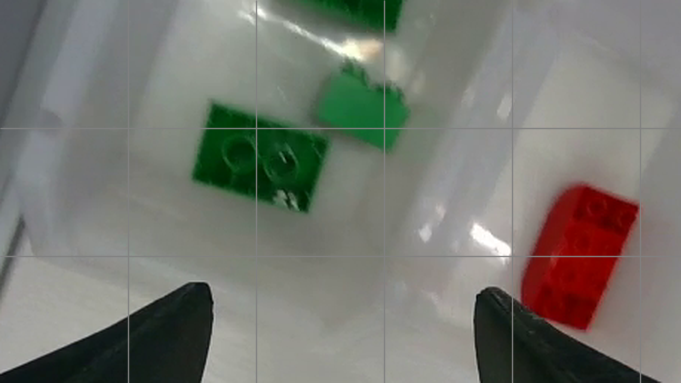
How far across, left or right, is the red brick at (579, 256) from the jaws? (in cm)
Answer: right 10.0 centimetres
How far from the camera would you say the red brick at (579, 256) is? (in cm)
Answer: 25.1 centimetres
